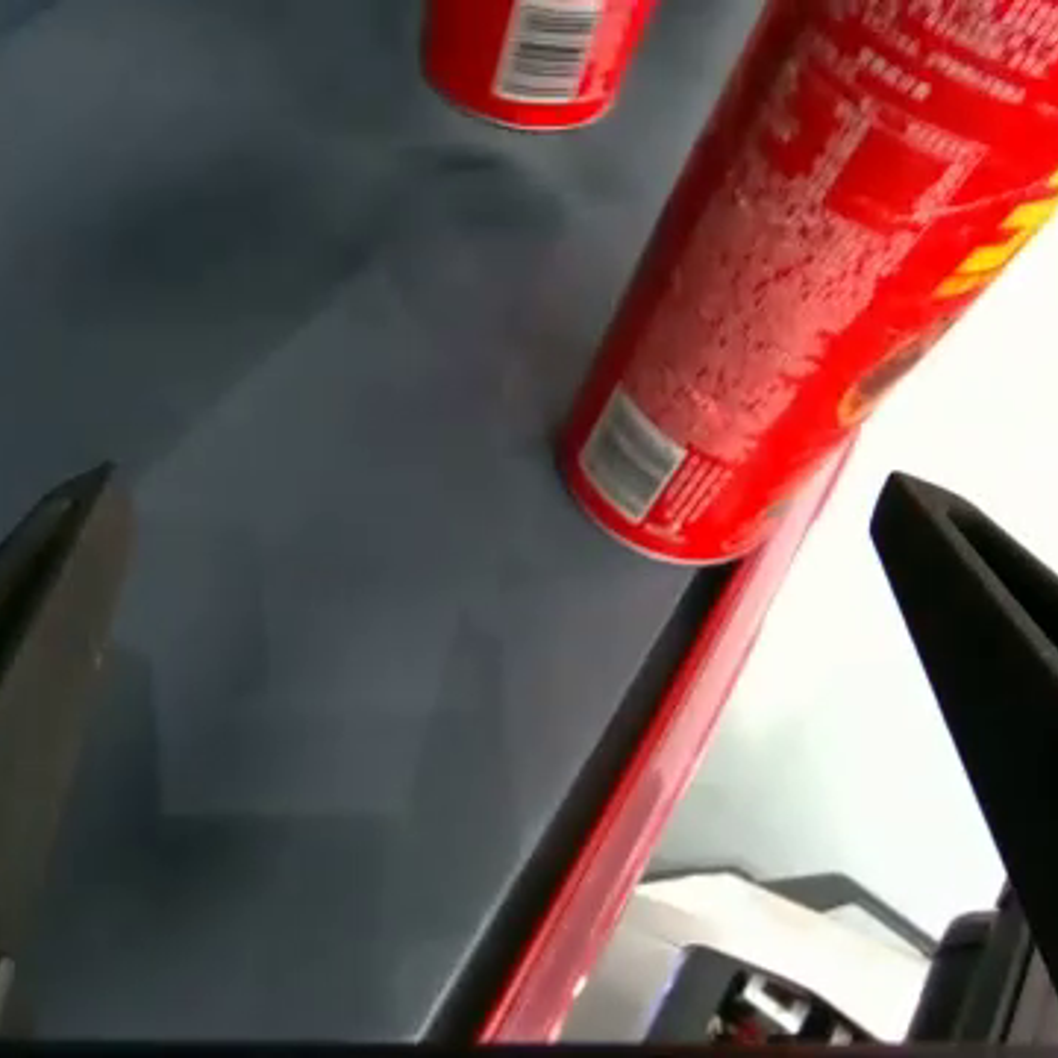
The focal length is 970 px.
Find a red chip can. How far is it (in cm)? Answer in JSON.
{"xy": [821, 280], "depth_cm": 18.2}
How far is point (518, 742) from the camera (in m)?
0.23
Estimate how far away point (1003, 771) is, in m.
0.10
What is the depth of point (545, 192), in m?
0.33
